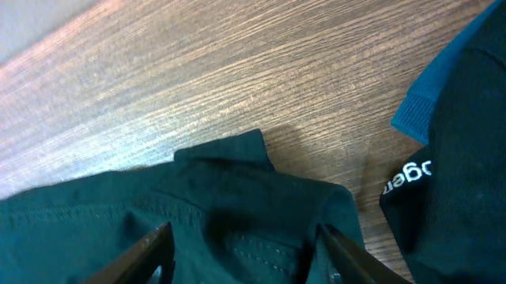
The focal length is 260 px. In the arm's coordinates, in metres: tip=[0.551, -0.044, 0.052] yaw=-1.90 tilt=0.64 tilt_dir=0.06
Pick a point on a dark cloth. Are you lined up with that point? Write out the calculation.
Dark cloth: pixel (245, 211)
Spot straight below the gripper: (250, 235)
Offset right in the picture: about -0.004 m
Offset up in the picture: about 0.008 m
Picture right, in the arm's axes = (cos(yaw), sin(yaw)) = (cos(-1.90), sin(-1.90)) = (-0.323, -0.946)
Picture up, in the arm's axes = (-sin(yaw), cos(yaw)) = (0.946, -0.323)
Move = offset right * picture right + offset up * picture up = -0.004 * (-0.323, -0.946) + 0.008 * (0.946, -0.323) = (0.009, 0.001) m
New position = tip + move = (0.551, -0.044) + (0.009, 0.001) = (0.560, -0.043) m
Length of the move = sqrt(0.009^2 + 0.001^2) = 0.009 m
Lined up (within 0.02 m)? 0.009 < 0.02, so yes
